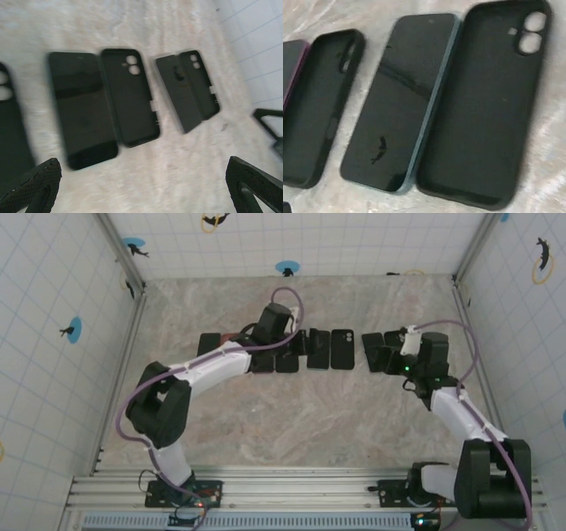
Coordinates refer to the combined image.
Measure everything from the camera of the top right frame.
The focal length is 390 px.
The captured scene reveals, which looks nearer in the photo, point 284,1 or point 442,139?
point 442,139

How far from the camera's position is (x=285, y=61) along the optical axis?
1.387ft

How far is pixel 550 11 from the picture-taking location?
25.8 cm

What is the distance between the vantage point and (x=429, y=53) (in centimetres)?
30.6

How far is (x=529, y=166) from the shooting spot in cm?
23.3

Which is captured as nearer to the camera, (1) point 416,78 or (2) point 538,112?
(2) point 538,112

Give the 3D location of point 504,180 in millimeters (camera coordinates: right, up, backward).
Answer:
(49, -46, -237)

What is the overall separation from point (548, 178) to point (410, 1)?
0.217m

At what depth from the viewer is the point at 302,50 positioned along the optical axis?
1.348ft

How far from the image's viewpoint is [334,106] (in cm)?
35.3

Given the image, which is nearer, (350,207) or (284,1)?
(350,207)

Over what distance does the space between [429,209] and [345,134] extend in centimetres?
11.2

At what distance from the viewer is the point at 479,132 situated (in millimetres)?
261

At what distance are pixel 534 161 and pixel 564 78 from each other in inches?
2.25

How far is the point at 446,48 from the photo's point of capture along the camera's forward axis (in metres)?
0.298

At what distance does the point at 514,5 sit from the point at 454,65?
0.209 ft

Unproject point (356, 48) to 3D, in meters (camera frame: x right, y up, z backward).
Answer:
(-0.062, 0.053, -0.367)
